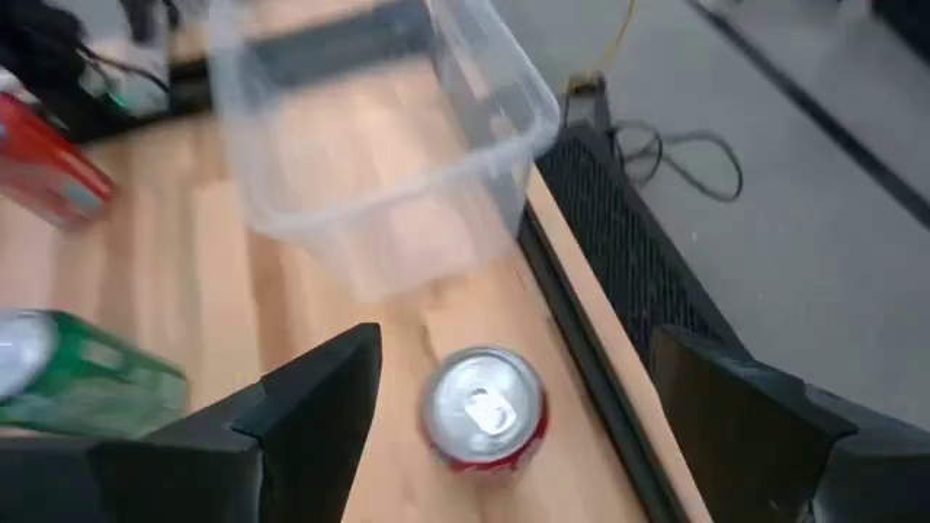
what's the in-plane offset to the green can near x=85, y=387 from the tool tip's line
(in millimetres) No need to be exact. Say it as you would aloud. Left by two hundred thirty-five millimetres / down by one hundred seven millimetres.
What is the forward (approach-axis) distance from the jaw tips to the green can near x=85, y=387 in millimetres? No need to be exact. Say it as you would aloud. One hundred thirty millimetres.
